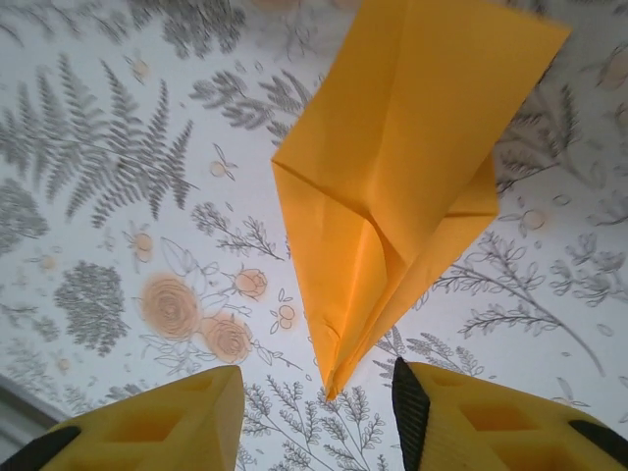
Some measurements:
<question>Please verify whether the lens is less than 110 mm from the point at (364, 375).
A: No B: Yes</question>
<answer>A</answer>
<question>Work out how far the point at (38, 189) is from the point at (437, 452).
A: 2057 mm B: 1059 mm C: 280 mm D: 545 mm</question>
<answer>C</answer>
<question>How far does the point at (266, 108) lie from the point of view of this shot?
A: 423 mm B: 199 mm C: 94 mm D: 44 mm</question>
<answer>B</answer>
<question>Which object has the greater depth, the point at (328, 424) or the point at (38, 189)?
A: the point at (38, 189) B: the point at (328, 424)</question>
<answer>A</answer>
